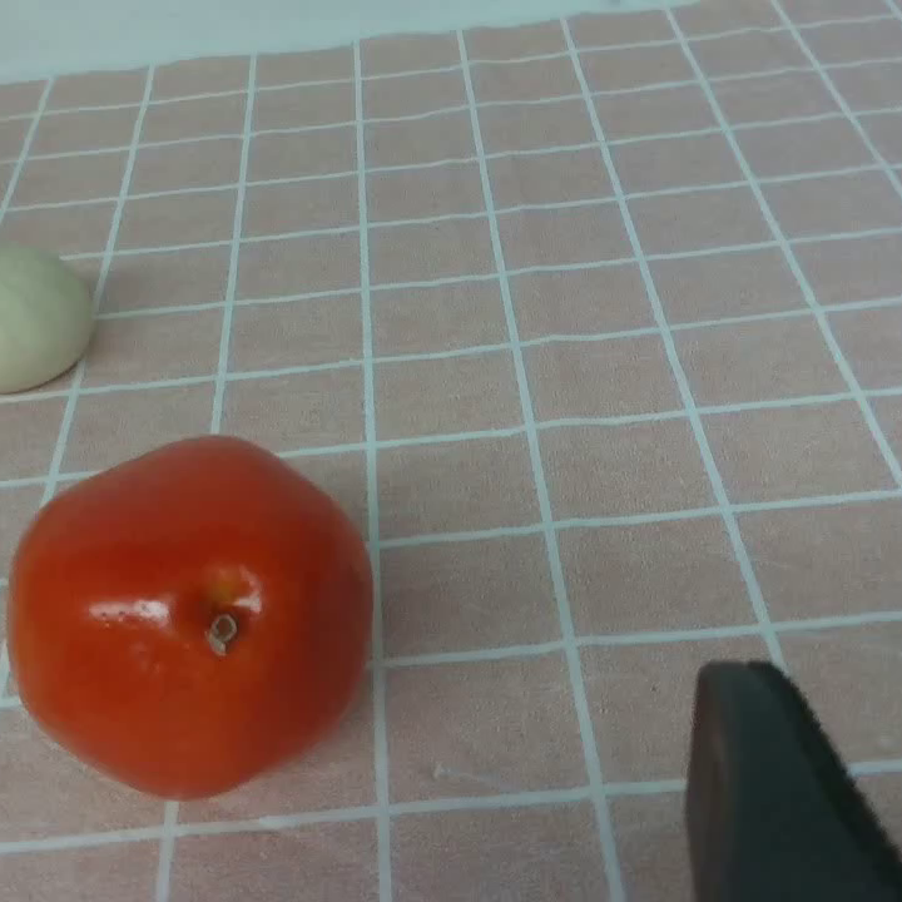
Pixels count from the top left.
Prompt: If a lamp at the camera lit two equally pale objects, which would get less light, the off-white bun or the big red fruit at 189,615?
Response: The off-white bun.

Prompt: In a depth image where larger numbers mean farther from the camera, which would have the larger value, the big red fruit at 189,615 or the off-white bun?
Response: The off-white bun.

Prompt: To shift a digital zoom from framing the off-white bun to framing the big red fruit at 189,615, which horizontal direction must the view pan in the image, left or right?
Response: Right.

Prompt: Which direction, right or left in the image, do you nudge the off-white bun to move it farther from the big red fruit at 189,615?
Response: Left.

